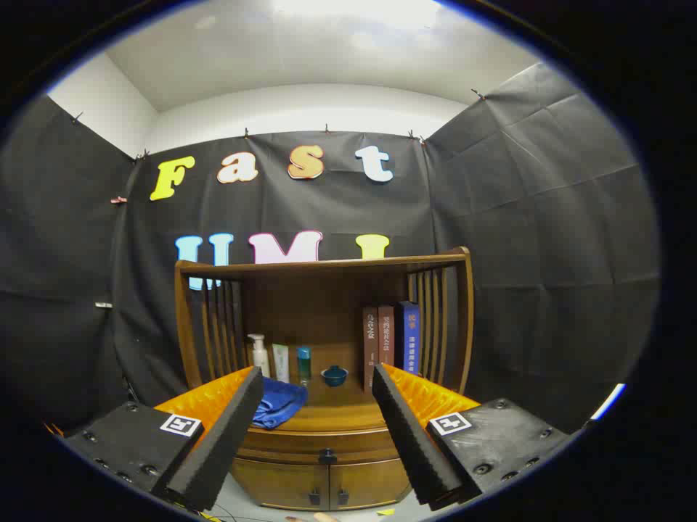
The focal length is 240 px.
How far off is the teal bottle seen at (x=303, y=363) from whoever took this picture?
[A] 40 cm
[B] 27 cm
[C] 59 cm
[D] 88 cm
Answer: [C]
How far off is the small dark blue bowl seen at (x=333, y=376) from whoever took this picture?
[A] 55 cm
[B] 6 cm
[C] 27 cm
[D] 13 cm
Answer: [A]
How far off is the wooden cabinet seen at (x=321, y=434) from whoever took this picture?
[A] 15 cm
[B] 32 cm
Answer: [B]
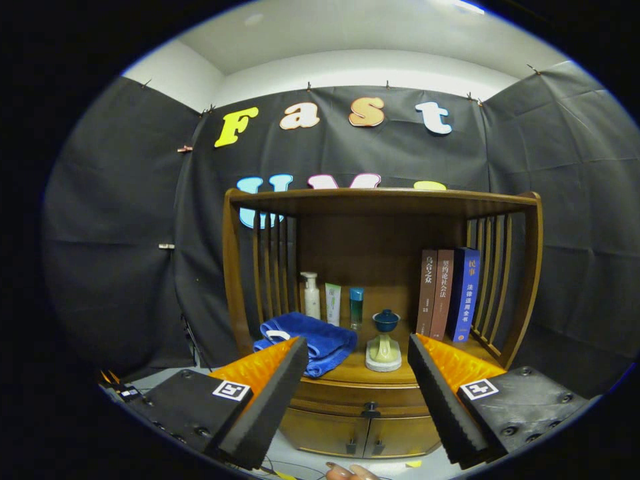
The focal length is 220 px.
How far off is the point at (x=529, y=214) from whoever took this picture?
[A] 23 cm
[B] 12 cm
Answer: [A]
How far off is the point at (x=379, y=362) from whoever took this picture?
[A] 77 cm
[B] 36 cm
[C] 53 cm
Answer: [B]
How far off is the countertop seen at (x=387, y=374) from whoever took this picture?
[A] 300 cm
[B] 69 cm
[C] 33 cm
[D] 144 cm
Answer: [C]
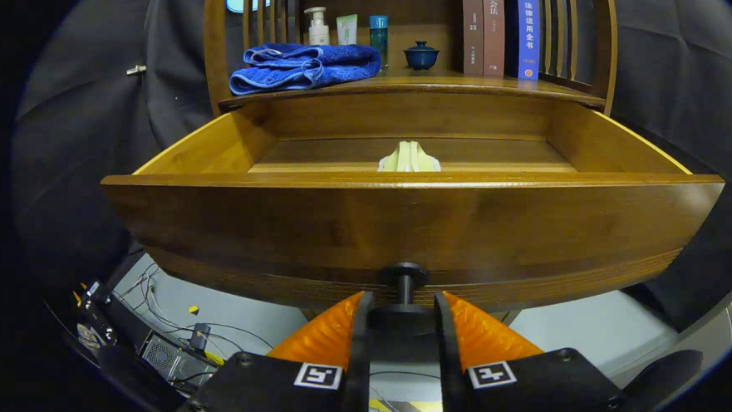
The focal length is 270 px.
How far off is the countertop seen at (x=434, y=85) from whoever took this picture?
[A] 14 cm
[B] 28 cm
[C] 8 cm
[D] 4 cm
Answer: [B]
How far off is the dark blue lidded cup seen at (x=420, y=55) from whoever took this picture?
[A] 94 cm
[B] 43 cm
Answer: [B]
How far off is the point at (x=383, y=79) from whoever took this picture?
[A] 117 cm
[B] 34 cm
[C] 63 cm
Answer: [B]
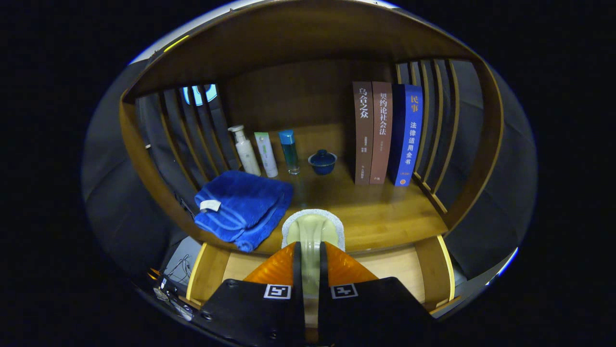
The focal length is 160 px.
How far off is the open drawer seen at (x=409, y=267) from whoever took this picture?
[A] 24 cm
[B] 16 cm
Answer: [A]
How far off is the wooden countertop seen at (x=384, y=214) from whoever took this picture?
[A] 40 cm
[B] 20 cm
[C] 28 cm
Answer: [C]
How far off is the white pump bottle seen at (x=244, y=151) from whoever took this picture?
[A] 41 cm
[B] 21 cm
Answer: [A]
